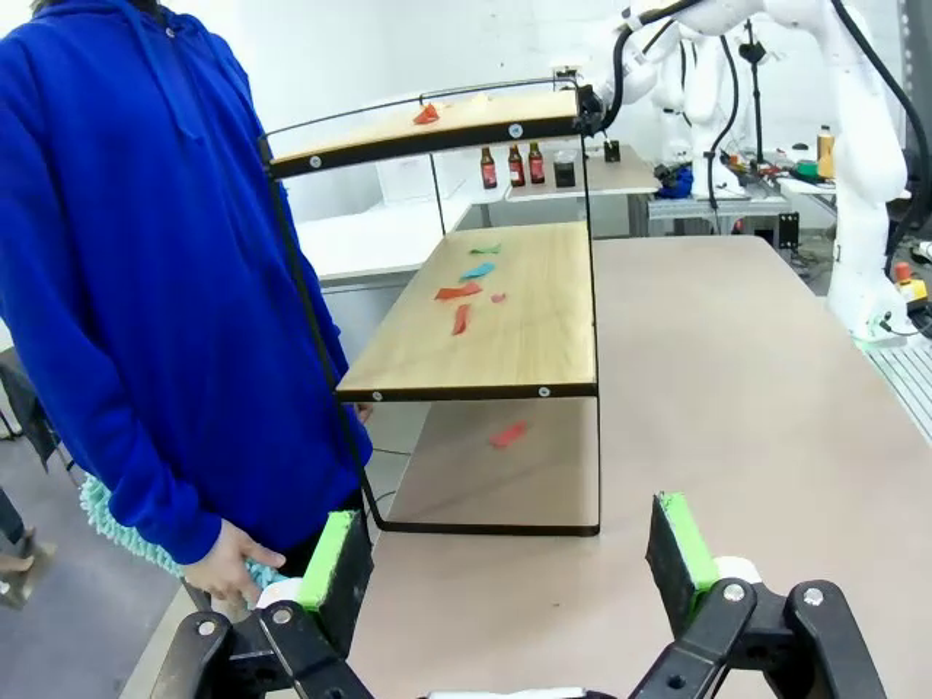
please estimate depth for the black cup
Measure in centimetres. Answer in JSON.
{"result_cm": 205.7}
